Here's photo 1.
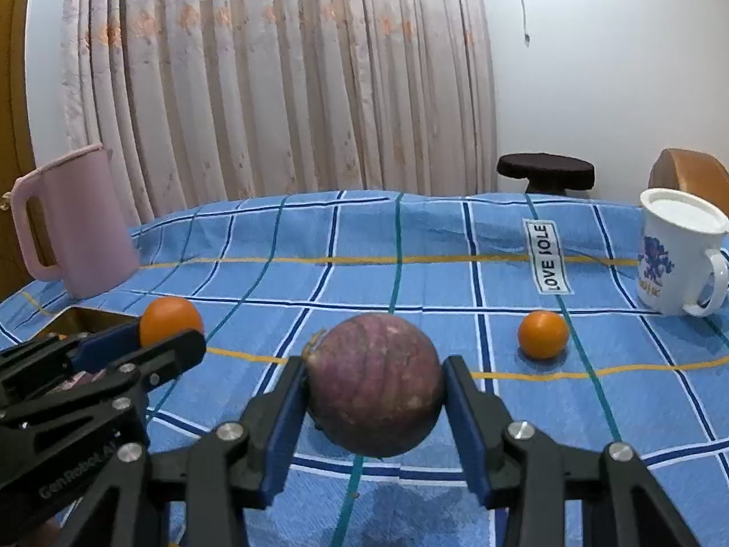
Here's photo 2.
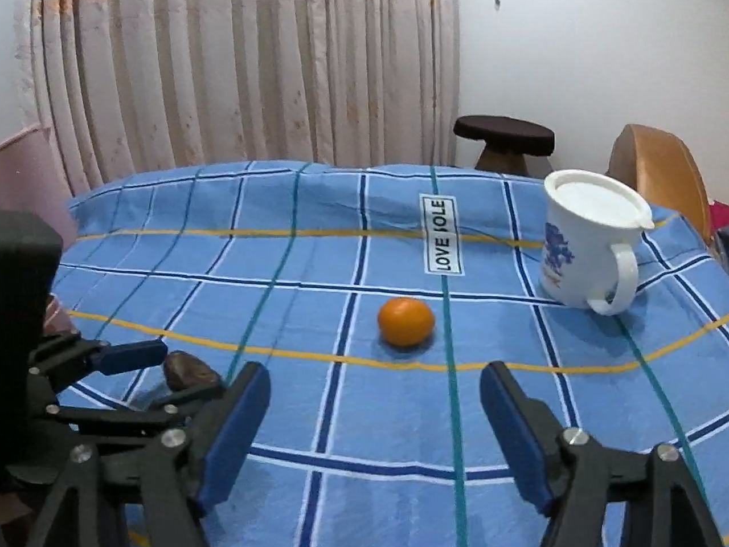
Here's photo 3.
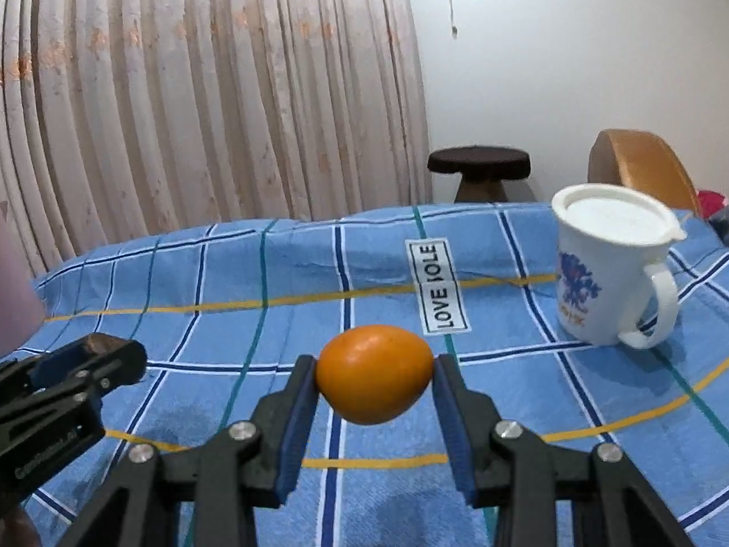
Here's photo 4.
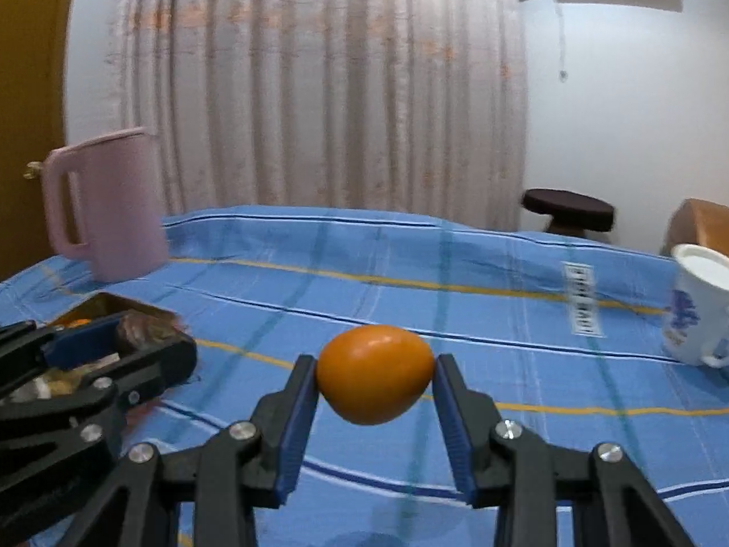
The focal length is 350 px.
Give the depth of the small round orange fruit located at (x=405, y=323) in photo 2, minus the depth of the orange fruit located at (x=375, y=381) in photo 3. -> 12.9 cm
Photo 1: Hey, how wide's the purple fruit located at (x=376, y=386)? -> 4.2 cm
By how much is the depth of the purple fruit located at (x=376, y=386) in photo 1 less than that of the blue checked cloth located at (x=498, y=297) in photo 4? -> 25.6 cm
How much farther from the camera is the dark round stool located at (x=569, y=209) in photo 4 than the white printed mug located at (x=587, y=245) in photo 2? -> 150.4 cm
